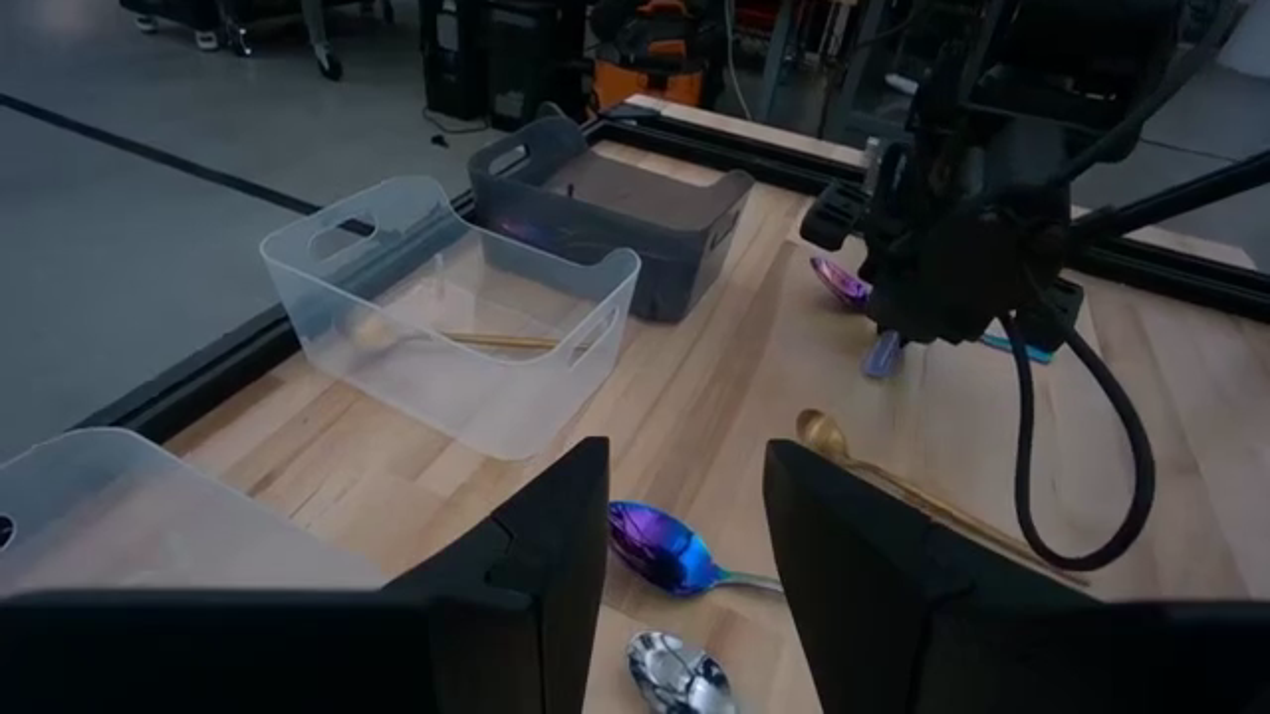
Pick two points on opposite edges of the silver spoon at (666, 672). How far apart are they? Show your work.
Actual size ~ 4.0 cm
Edges: (630, 672), (723, 672)
Apparent size = 723 - 630 = 93 px
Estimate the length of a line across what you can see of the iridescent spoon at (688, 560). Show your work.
Actual size ~ 2.9 cm
Edges: (670, 591), (701, 540)
Apparent size = sqrt((701 - 670)**2 + (591 - 540)**2) = 60 px
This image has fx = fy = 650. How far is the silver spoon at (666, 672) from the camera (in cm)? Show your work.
Distance from the camera = focal length * actual size / apparent size = 650 * 4.0 / 93 = 28.0 cm
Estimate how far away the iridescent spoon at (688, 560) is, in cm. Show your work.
Distance from the camera = focal length * actual size / apparent size = 650 * 2.9 / 60 = 31.4 cm
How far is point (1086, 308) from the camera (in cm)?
58.0
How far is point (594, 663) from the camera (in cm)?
28.3
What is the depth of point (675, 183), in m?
0.538
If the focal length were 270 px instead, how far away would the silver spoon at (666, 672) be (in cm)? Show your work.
Distance from the camera = focal length * actual size / apparent size = 270 * 4.0 / 93 = 11.6 cm
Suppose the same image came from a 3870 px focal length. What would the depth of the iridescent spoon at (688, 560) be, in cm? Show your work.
Distance from the camera = focal length * actual size / apparent size = 3870 * 2.9 / 60 = 187.1 cm
